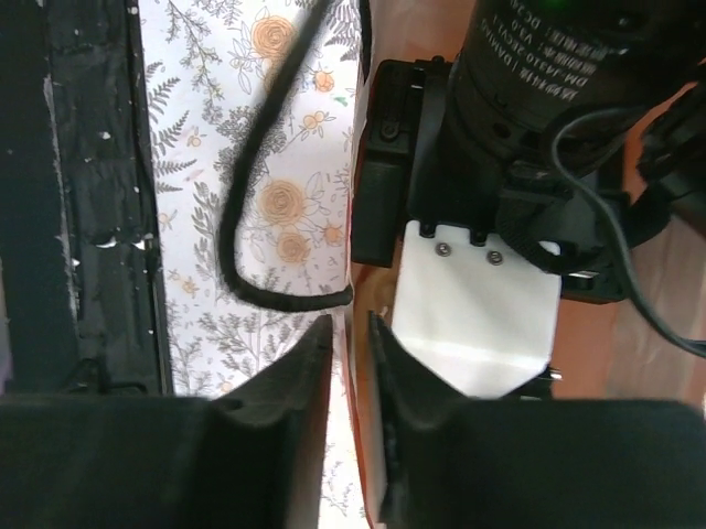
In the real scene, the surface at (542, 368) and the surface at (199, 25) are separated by 15 in, point to point.
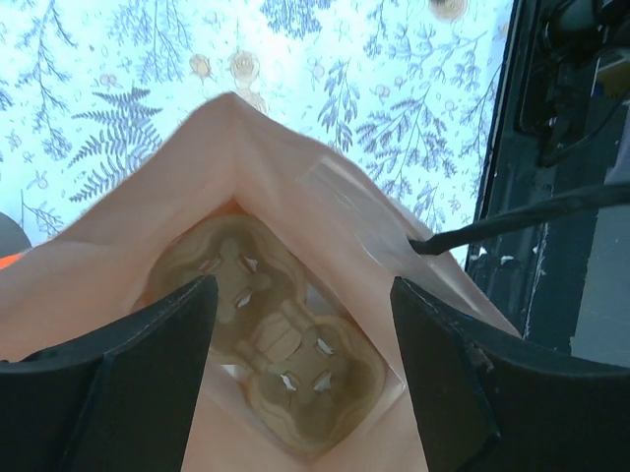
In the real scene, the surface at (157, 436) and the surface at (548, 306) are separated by 16 in, point to point.
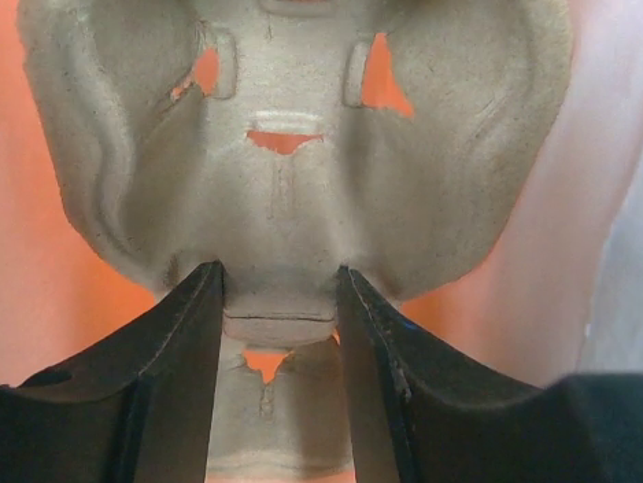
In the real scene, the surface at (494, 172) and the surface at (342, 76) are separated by 2 in, point to point.
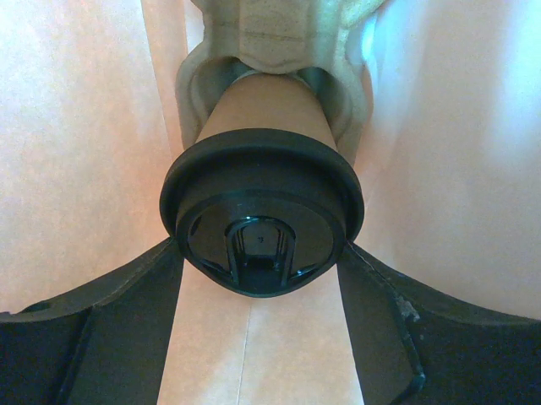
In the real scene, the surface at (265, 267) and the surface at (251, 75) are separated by 4 in, point to point.
